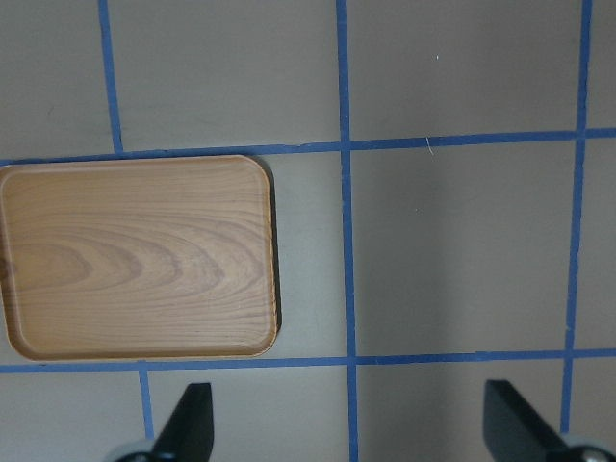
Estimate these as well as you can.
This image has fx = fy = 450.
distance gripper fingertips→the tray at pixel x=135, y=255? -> Around 39.8 centimetres
